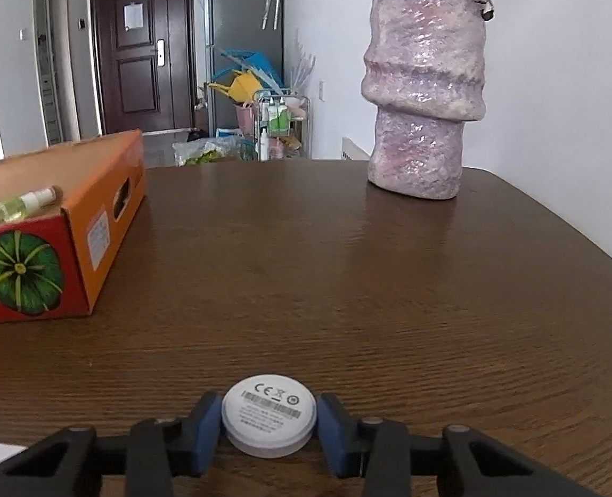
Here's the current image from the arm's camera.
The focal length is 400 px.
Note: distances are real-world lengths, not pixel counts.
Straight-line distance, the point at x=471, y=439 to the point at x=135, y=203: 341mm.
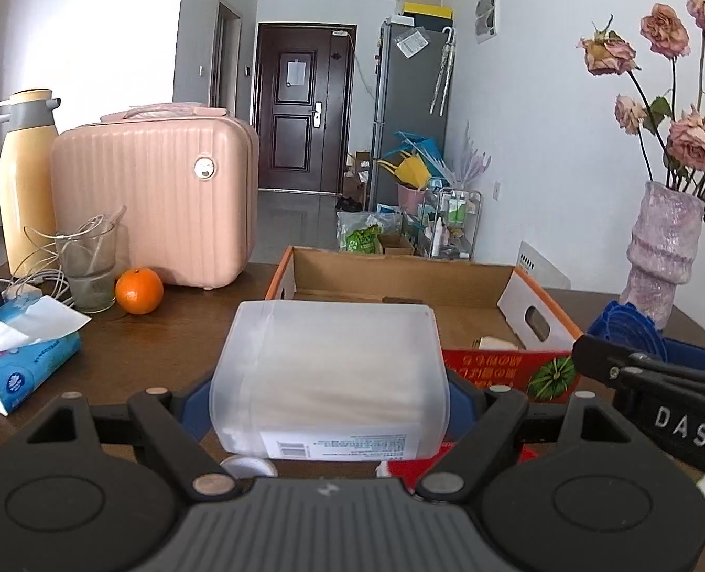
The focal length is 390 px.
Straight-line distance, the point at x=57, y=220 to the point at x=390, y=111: 2743mm.
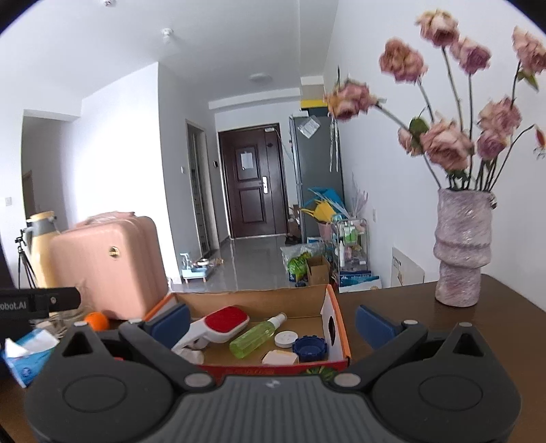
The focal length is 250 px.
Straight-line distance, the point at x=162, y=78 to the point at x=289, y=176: 2827mm.
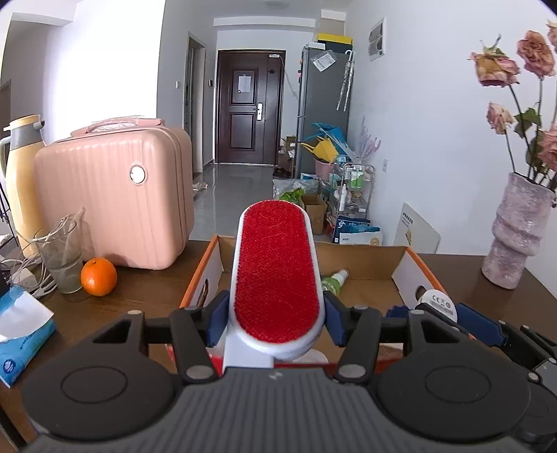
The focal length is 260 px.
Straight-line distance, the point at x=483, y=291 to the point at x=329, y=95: 2669mm.
